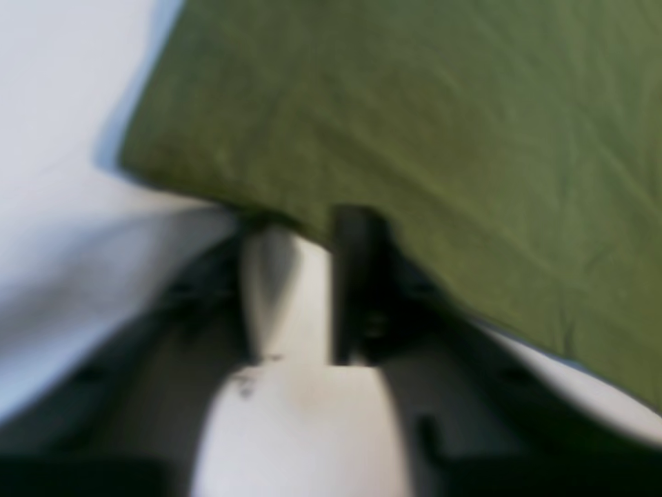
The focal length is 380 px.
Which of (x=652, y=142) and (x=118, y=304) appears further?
(x=652, y=142)

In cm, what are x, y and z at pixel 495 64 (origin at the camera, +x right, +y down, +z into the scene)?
(8.0, -9.0, 18.9)

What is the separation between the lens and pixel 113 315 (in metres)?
0.093

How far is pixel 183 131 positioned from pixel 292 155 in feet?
0.116

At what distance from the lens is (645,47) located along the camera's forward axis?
0.285 meters

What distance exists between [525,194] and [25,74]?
20.4 cm

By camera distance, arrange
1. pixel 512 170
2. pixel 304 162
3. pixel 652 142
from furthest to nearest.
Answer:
pixel 652 142 > pixel 512 170 > pixel 304 162

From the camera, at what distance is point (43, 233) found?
0.087 meters

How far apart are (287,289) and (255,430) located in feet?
0.140

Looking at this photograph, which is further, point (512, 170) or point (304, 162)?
point (512, 170)

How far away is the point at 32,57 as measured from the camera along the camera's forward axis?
0.291 ft

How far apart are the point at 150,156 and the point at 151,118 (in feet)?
0.036

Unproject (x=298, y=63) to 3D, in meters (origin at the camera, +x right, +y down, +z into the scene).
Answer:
(-0.012, -0.064, 0.129)

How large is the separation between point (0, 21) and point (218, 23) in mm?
56

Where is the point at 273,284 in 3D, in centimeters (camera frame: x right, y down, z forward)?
(-1.8, 1.1, 11.7)

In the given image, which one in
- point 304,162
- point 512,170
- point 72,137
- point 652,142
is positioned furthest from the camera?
point 652,142

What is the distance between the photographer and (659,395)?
0.848 ft

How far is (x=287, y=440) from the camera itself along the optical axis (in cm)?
11.3

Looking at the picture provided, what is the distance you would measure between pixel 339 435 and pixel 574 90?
233 mm

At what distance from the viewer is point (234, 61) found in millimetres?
117

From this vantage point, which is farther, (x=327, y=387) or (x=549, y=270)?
(x=549, y=270)

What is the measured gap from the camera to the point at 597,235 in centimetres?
23.1

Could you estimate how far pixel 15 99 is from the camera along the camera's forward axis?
3.40 inches
